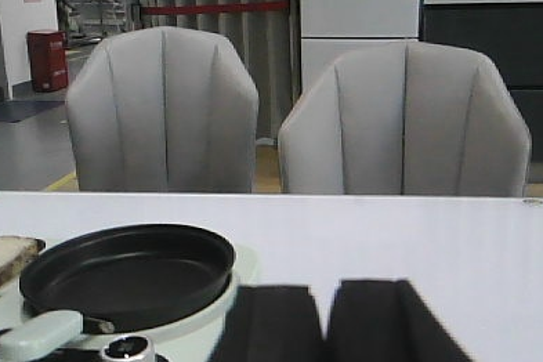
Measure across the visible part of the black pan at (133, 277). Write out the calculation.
Physical size ≈ 15.6 cm
Opposite edges: (25, 299), (233, 257)
Apparent size = √((233 − 25)² + (299 − 257)²) = 212 px
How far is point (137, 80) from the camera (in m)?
1.831
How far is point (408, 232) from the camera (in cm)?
80.3
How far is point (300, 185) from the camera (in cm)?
132.5
